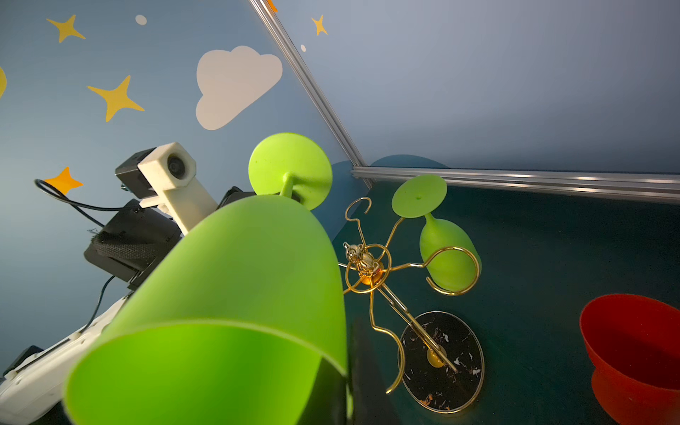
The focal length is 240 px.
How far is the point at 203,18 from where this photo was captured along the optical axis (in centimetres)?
64.3

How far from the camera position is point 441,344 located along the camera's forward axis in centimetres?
44.9

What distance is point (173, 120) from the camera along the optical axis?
0.628 m

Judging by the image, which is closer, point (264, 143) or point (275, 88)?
point (264, 143)

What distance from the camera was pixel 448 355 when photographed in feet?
1.414

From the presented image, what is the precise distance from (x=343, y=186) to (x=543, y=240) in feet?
2.082

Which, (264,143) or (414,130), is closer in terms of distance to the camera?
(264,143)

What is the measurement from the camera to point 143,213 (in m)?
0.249

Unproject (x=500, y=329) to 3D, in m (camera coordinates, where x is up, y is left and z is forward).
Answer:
(-0.227, -0.284, 0.430)

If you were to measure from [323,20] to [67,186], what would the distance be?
0.701m

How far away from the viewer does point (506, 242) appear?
52.5 centimetres

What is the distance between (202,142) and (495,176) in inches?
30.48

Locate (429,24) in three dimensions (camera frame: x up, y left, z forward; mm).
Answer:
(314, -173, 472)

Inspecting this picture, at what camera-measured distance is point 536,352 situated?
38.3 centimetres

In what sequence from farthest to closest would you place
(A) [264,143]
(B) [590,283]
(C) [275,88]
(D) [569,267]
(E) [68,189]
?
(C) [275,88]
(E) [68,189]
(D) [569,267]
(B) [590,283]
(A) [264,143]

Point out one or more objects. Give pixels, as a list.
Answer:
- red glass (633, 349)
- gold wire wine glass rack (367, 264)

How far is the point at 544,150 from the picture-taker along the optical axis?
50.7 centimetres

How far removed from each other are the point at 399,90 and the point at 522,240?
0.435 meters
